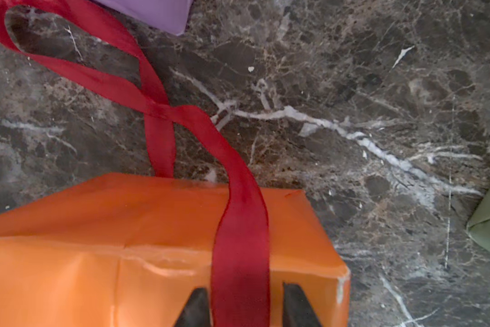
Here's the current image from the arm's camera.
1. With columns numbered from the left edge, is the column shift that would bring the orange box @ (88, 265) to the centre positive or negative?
positive
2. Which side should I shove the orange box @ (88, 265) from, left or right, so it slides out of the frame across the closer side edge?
right
